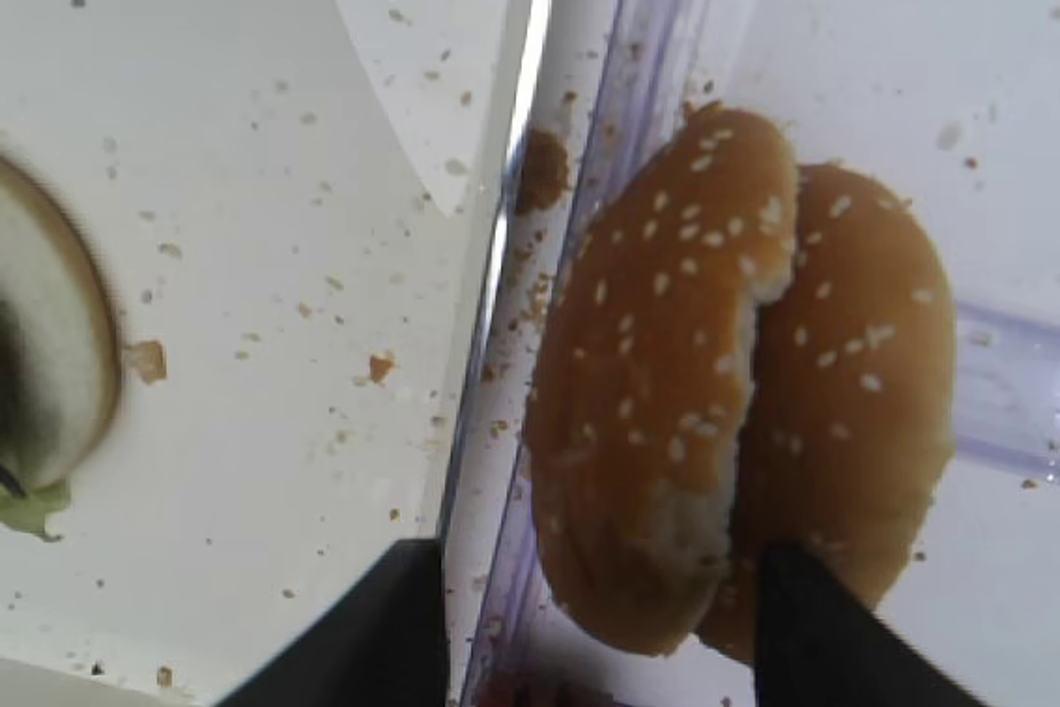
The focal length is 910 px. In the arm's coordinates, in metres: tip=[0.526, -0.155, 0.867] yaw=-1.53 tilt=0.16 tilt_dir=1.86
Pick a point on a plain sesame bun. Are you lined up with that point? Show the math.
Plain sesame bun: at (642, 393)
Going straight down, the gripper lands at: (607, 589)
Error right in the picture: about 0.004 m
Error up in the picture: about 0.027 m
Picture right, in the arm's axes = (cos(yaw), sin(yaw)) = (cos(-1.53), sin(-1.53)) = (0.041, -0.999)
Picture up, in the arm's axes = (-sin(yaw), cos(yaw)) = (0.999, 0.041)
Move = error right * picture right + error up * picture up = 0.004 * (0.041, -0.999) + 0.027 * (0.999, 0.041) = (0.027, -0.003) m
Target = tip + move = (0.526, -0.155) + (0.027, -0.003) = (0.553, -0.158) m
Distance to move = sqrt(0.027^2 + (-0.003)^2) = 0.027 m
Lined up (within 0.02 m)? 0.027 >= 0.02, so no
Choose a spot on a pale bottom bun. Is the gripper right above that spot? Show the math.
Pale bottom bun: at (60, 375)
Going straight down, the gripper lands at: (607, 589)
Error right in the picture: about -0.134 m
Error up in the picture: about -0.010 m, ignoring height (the point only appears above the landing spot because of the viewpoint)
Picture right, in the arm's axes = (cos(yaw), sin(yaw)) = (cos(-1.53), sin(-1.53)) = (0.041, -0.999)
Picture up, in the arm's axes = (-sin(yaw), cos(yaw)) = (0.999, 0.041)
Move = error right * picture right + error up * picture up = -0.134 * (0.041, -0.999) + (-0.010) * (0.999, 0.041) = (-0.015, 0.133) m
Target = tip + move = (0.526, -0.155) + (-0.015, 0.133) = (0.511, -0.022) m
Distance to move = sqrt((-0.015)^2 + 0.133^2) = 0.134 m
Lined up (within 0.02 m)? 0.134 >= 0.02, so no
